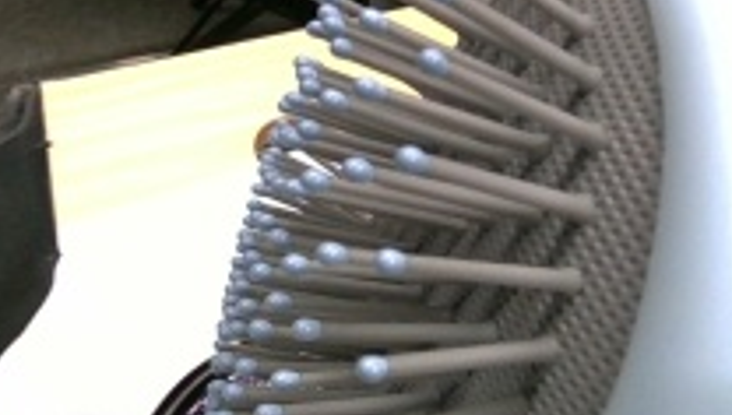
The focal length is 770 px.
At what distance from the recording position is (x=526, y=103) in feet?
0.258

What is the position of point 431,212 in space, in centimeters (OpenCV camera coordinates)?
(0.7, 0.0, 8.2)

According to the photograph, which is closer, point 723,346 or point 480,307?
point 723,346

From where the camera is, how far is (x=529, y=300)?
0.258 feet

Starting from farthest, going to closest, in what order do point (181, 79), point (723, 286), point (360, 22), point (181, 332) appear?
1. point (181, 79)
2. point (181, 332)
3. point (360, 22)
4. point (723, 286)

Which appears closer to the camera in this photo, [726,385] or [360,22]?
[726,385]

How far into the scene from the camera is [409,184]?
0.252 feet

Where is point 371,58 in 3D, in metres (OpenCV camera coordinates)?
(0.001, -0.017, 0.085)

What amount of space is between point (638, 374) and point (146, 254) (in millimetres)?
256

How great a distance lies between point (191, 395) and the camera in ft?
0.542

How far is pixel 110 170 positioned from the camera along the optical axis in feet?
1.121

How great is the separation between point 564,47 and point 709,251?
2.8 cm

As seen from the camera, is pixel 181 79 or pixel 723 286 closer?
pixel 723 286

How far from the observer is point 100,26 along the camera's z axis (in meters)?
1.292

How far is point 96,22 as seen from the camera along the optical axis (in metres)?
1.293

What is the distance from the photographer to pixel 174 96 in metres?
0.383

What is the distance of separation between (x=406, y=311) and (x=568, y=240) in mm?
22

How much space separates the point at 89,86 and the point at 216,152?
0.246 feet

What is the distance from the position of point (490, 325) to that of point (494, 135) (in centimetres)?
2.0

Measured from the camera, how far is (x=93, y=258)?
290mm

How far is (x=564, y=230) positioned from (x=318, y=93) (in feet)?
0.096

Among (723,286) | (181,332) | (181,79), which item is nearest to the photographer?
(723,286)

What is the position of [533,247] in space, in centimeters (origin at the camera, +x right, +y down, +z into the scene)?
(1.7, 0.4, 8.0)
